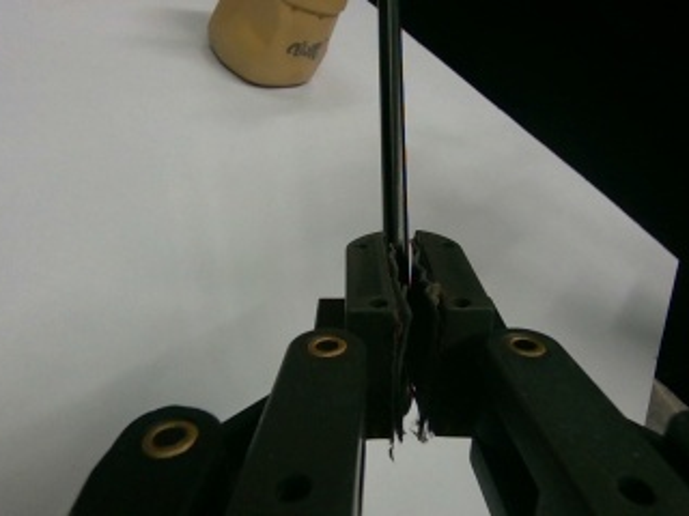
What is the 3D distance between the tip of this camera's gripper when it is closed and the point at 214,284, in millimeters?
110

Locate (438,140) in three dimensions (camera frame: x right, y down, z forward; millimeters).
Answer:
(81, -101, 399)

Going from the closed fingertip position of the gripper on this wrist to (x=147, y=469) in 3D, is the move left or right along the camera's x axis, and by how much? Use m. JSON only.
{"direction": "left", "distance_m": 0.035}

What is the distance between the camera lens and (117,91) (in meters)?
0.25

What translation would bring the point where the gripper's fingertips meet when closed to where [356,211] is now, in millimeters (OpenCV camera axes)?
(-5, -34, 167)

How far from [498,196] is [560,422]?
346 mm

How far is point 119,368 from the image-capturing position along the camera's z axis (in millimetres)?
159

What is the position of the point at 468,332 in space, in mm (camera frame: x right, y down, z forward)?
(21, 13, 80)

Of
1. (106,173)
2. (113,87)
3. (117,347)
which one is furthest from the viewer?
(113,87)

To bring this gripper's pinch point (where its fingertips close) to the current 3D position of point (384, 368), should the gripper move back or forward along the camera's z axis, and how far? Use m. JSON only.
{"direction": "back", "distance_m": 0.032}

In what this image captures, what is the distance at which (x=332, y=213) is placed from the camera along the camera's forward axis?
0.27 metres

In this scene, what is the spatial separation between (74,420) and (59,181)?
10.6cm

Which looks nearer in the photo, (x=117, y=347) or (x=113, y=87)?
(x=117, y=347)

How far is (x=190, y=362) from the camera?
0.17m

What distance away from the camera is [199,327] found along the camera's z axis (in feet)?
0.60

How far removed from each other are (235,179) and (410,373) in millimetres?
184

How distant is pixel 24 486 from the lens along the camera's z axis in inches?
5.00

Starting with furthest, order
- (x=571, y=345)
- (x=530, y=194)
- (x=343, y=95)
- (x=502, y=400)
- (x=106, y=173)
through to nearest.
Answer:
(x=530, y=194)
(x=343, y=95)
(x=571, y=345)
(x=106, y=173)
(x=502, y=400)

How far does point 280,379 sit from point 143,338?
0.12 m

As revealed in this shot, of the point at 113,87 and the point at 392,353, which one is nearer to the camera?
the point at 392,353

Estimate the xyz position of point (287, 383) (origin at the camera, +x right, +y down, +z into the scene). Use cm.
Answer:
(-0.8, 1.8, 6.5)

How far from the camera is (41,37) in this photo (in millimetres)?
255

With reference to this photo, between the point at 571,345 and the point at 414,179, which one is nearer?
the point at 571,345

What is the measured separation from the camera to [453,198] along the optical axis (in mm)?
344

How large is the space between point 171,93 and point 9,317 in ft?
0.55

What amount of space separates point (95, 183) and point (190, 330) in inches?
3.24

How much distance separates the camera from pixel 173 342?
6.83 inches
